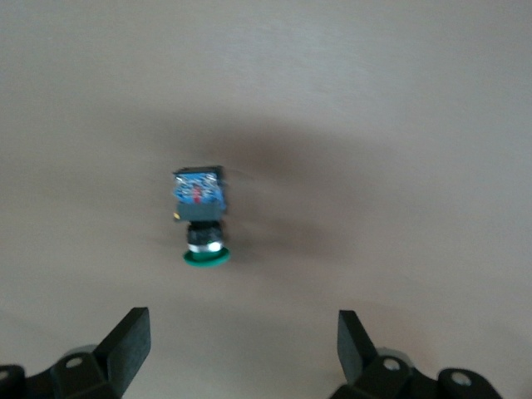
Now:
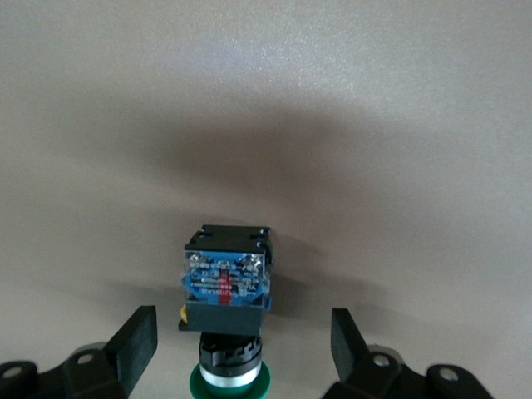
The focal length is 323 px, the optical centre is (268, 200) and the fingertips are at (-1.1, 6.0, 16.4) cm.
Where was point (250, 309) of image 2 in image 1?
[212, 204]
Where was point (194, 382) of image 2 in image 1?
[186, 256]
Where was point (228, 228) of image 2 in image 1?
[197, 167]
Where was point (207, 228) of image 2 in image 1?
[186, 168]
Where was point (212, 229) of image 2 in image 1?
[188, 167]
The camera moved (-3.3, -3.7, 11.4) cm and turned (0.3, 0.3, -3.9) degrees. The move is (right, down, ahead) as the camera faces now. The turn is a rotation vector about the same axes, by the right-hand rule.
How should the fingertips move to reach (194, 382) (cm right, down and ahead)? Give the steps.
Same point in image 1: (186, 256)
Lens distortion: small
With the camera's turn undone = (186, 256) rotated by (-0.3, -0.3, 3.9) degrees = (180, 252)
Parallax in y = 252 − 382 = -130 px
Pixels from centre = 252 − 200 = 52 px
Depth = (focal length × move down − pixels from centre × move ahead) / parallax = (323 × (-3.7) − 52 × 11.4) / (-130) = (-1195.1 − 592.8) / (-130) = -1787.9 / (-130) = 13.8 cm
Right of the camera = (x − centre x) × depth / focal length = (194 − 268) × 13.8 / 323 = -3.2 cm
Down from the camera = (y − centre y) × depth / focal length = (382 − 200) × 13.8 / 323 = 7.8 cm
Offset = (right, down, depth) − fingertips = (-3.2, 7.8, 13.8) − (-1.1, 6.0, 16.4) = (-2.1, 1.8, -2.6) cm
Would the fingertips close on that exact spot? maybe
